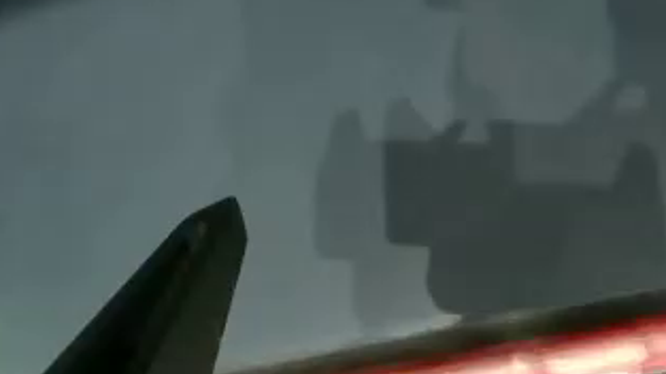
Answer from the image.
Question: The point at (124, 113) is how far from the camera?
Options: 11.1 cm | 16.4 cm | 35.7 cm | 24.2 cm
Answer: 24.2 cm

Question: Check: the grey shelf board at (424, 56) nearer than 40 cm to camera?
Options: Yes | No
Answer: Yes

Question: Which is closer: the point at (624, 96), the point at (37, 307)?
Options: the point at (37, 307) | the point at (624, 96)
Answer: the point at (624, 96)

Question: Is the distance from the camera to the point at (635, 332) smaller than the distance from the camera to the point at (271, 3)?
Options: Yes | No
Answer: Yes

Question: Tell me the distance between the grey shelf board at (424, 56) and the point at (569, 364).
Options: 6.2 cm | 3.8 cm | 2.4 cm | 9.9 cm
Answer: 9.9 cm

